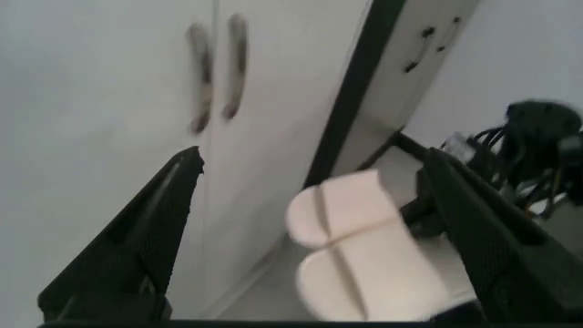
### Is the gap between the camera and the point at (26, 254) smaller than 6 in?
no

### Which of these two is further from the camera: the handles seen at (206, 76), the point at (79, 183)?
handles seen at (206, 76)

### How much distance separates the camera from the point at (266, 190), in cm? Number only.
45.5

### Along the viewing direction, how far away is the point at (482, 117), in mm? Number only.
1239

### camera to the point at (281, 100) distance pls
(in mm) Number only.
371

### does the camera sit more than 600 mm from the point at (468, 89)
yes

